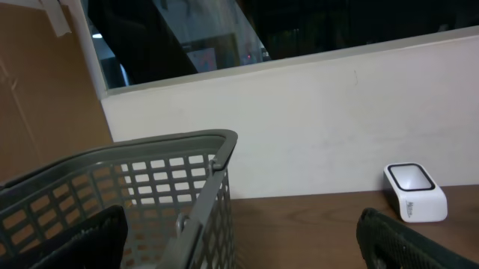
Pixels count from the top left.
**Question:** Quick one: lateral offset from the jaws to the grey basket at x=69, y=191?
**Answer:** The side-to-side move that centers the gripper on the grey basket at x=69, y=191 is 27.3 cm left.

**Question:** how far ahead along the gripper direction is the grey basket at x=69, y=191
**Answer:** The grey basket at x=69, y=191 lies ahead of the gripper tips, along the gripper axis, by 23.2 cm.

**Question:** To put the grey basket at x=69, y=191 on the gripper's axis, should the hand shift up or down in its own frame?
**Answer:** To aim directly at the grey basket at x=69, y=191, the end effector must shift, in its own frame, down.

